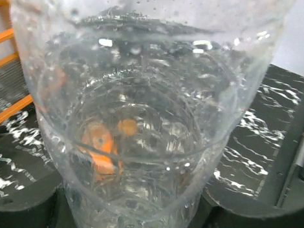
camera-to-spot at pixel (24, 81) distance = 63 centimetres.
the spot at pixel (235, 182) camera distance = 48 centimetres.
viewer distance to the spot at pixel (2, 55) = 67 centimetres.
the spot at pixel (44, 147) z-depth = 50 centimetres.
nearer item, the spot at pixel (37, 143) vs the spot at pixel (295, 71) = The spot at pixel (37, 143).
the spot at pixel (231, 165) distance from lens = 51 centimetres.
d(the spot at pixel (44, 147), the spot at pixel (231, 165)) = 38 centimetres.
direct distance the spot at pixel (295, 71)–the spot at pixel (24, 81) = 78 centimetres.
